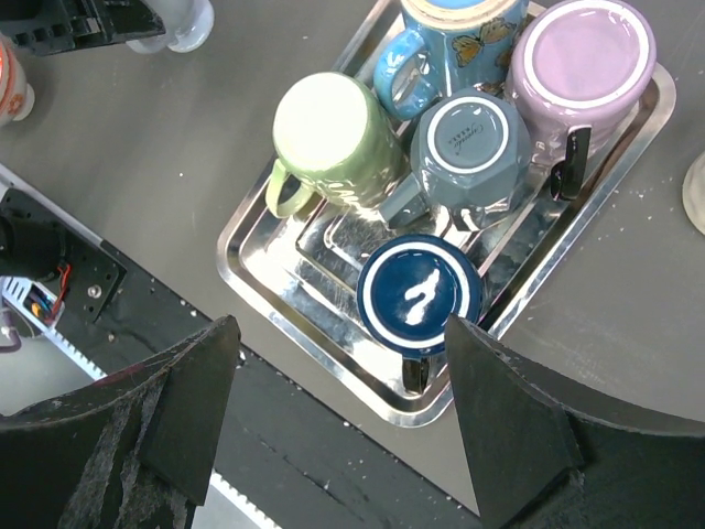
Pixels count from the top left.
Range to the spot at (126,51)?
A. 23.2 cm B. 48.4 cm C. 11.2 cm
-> B
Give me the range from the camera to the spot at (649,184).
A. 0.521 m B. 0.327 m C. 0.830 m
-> B
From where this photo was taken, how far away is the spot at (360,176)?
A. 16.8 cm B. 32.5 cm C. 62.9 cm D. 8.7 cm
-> B
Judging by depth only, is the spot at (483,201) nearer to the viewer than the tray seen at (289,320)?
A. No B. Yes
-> B
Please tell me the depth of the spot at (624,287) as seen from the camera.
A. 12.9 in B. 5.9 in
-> A
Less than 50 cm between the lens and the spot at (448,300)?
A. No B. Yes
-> B
